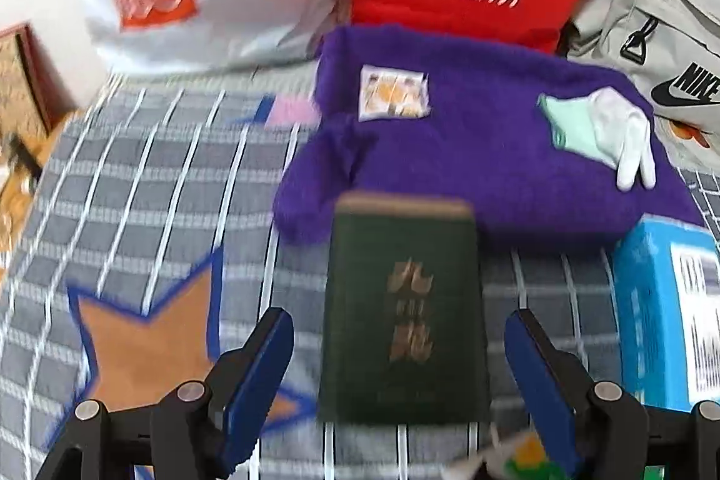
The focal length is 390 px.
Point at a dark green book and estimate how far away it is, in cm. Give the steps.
Pixel: (402, 307)
Endpoints: (324, 307), (483, 315)
Size in the image = sqrt((483 - 324)^2 + (315 - 307)^2) = 159 px
True size: about 7.6 cm
Depth = focal length * true size / size in the image = 390 * 7.6 / 159 = 18.6 cm
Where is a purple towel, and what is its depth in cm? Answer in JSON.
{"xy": [468, 164], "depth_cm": 30.3}
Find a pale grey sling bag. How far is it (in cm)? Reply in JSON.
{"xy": [674, 64], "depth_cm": 34.2}
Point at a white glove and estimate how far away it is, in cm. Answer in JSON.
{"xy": [624, 129], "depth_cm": 30.8}
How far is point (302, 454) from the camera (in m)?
0.181
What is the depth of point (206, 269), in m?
0.228
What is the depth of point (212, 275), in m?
0.226
